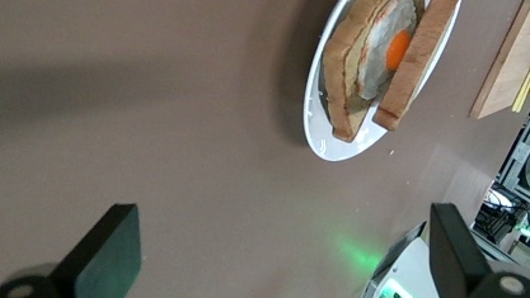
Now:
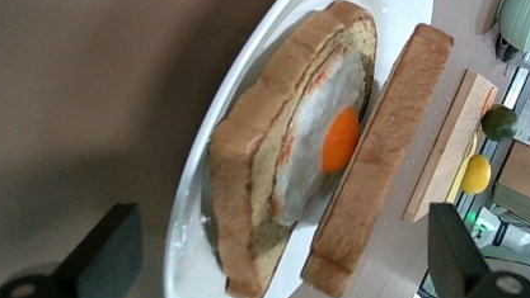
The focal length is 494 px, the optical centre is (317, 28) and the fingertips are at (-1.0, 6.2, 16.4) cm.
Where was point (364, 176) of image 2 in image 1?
[406, 69]
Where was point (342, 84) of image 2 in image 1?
[398, 17]
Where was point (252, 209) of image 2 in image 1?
[346, 86]
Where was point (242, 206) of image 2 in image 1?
[340, 84]
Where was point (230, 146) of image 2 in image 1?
[333, 52]
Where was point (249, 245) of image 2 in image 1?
[345, 106]
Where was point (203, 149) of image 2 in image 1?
[321, 54]
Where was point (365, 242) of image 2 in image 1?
[407, 104]
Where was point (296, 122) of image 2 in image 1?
[369, 40]
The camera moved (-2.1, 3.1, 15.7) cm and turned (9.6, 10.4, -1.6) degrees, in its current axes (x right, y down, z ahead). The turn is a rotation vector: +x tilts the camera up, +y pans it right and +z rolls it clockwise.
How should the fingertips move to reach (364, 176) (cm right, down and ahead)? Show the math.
Match in image 1: (406, 69)
Lens distortion: small
Corrected for the turn = (406, 69) rotated by (-9.6, -10.4, 1.6) degrees = (314, 154)
Disparity in x = 314 - 364 = -50 px
Pixels from centre = 314 - 317 = -3 px
Depth = (focal length * move right - pixels from centre * move ahead) / disparity = (494 * (-2.1) - (-3) * 15.7) / (-50) = (-1037.4 - (-47.1)) / (-50) = -990.3 / (-50) = 19.8 cm
Right of the camera = (x - centre x) * depth / focal length = (364 - 317) * 19.8 / 494 = 1.9 cm
Down from the camera = (y - centre y) * depth / focal length = (176 - 28) * 19.8 / 494 = 5.9 cm
Offset = (right, down, depth) - fingertips = (1.9, 5.9, 19.8) - (-1.0, 6.2, 16.4) = (2.9, -0.3, 3.4) cm
If I closed now, would that point be between the fingertips? no
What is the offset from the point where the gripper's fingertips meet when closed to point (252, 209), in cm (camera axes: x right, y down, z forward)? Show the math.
Match in image 1: (346, 86)
Lens distortion: small, but there's too little parallax to triangulate reliably
Depth ~ 19.0 cm
Right of the camera = (x - centre x) * depth / focal length = (252 - 317) * 19.0 / 494 = -2.5 cm
Down from the camera = (y - centre y) * depth / focal length = (209 - 28) * 19.0 / 494 = 7.0 cm
Offset = (right, down, depth) - fingertips = (-2.5, 7.0, 19.0) - (-1.0, 6.2, 16.4) = (-1.5, 0.8, 2.6) cm
If I closed now, would that point be between the fingertips? no
